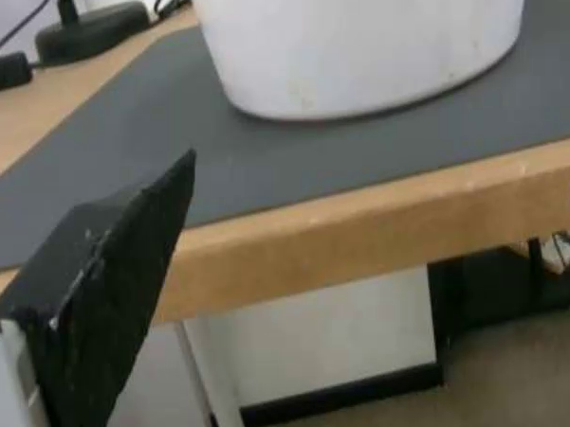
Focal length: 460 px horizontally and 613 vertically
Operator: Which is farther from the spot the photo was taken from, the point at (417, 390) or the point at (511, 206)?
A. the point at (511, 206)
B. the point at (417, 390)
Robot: B
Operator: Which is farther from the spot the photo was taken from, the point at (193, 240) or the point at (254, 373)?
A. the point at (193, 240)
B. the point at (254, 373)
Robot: B
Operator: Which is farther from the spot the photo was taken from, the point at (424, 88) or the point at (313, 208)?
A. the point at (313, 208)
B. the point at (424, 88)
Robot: B
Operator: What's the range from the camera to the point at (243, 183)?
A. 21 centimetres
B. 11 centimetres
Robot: A
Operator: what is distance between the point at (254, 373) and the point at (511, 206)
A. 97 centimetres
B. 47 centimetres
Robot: A
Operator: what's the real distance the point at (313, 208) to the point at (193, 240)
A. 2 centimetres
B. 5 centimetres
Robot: B
